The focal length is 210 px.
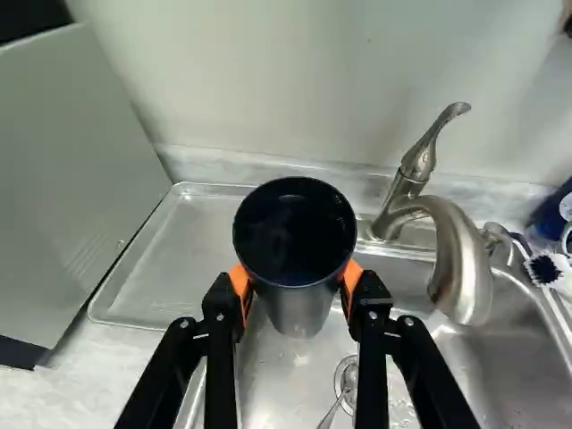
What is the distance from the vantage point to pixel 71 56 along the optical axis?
25.5 cm

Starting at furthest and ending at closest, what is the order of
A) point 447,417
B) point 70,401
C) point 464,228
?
point 70,401
point 464,228
point 447,417

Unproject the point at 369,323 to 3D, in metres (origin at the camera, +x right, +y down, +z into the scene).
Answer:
(0.042, 0.056, 0.118)

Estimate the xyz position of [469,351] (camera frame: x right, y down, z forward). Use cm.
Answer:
(40.4, 29.6, 48.2)

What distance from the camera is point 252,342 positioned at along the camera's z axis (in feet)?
1.54

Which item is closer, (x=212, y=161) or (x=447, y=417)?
(x=447, y=417)

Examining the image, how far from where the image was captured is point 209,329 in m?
0.12

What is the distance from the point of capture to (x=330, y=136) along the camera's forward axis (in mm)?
421

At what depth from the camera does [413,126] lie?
38.4 centimetres

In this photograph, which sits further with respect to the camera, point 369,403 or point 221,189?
point 221,189

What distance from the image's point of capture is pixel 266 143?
452mm

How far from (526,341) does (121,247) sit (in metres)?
0.75

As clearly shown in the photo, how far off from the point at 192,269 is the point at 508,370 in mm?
645

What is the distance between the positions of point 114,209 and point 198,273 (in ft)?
0.57

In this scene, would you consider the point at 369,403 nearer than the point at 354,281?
Yes

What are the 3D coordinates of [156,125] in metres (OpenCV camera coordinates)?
(-0.294, -0.209, 0.456)

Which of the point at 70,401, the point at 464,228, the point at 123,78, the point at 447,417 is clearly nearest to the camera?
the point at 447,417

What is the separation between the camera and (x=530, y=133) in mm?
361

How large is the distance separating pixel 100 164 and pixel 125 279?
19.4cm

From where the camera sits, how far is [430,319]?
0.54 m

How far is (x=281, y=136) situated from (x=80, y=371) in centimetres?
49.3

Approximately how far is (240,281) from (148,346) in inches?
10.89

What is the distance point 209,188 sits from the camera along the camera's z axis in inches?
20.08
